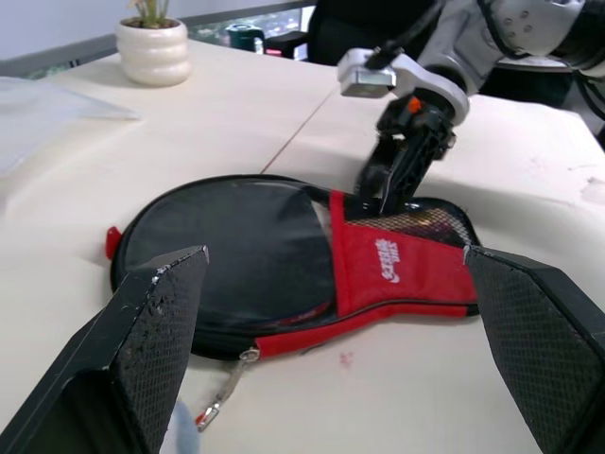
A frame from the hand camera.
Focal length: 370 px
the spot at pixel (567, 316) depth (from camera) (cm) = 6.5
the spot at pixel (124, 132) depth from viewpoint (cm) = 44.4
the spot at pixel (585, 436) distance to camera (cm) = 6.2
straight-line distance the spot at pixel (429, 214) to the spot at pixel (387, 72) (cm) = 12.4
closer: the spot at pixel (204, 267) or the spot at pixel (387, 72) = spot at pixel (204, 267)
distance the spot at pixel (124, 132) to the spot at pixel (585, 436) (cm) = 48.8
range to the spot at pixel (407, 321) (cm) = 26.1
the spot at pixel (429, 214) observed depth (cm) = 32.4
